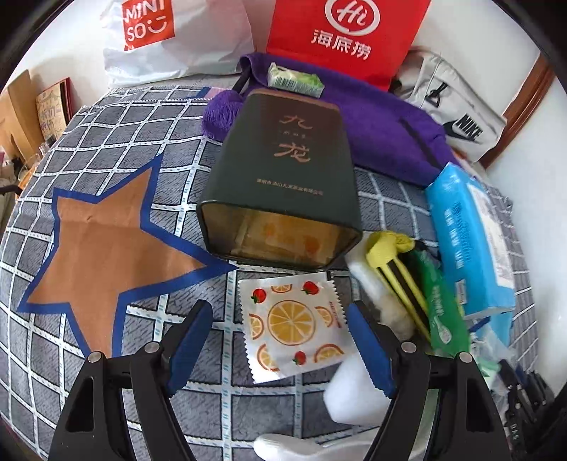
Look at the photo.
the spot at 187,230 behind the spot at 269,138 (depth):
32 millimeters
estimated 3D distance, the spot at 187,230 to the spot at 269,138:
81 millimeters
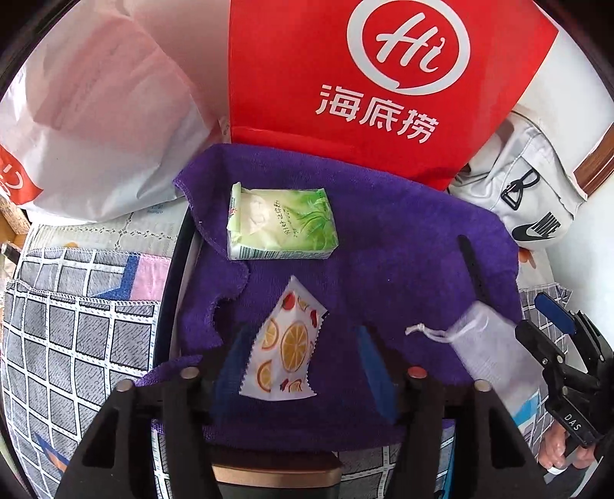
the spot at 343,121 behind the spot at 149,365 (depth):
25 millimeters
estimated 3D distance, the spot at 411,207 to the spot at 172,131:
220 millimeters
